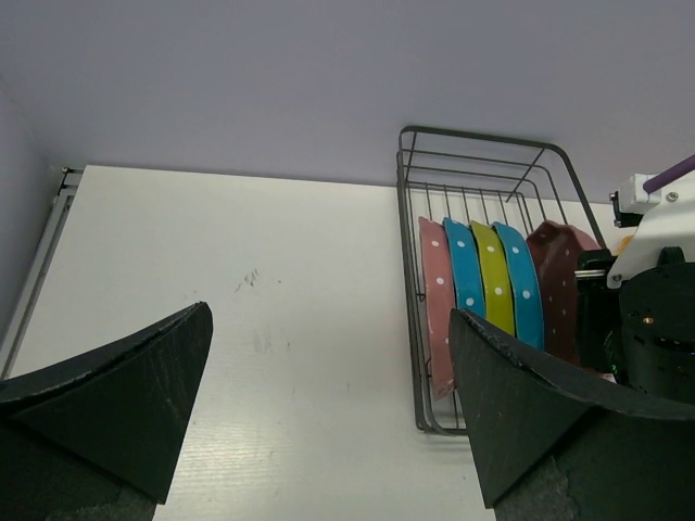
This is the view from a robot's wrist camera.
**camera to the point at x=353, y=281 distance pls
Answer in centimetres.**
It's about 57.5 cm away.

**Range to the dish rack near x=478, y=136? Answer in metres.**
Somewhere near 0.589 m.

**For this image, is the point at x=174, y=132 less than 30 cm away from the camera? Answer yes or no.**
no

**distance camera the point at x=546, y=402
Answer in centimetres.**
The depth is 7.8 cm.

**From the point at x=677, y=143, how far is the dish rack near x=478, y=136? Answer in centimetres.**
roughly 30.4 cm

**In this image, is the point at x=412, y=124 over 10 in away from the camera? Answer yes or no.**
yes

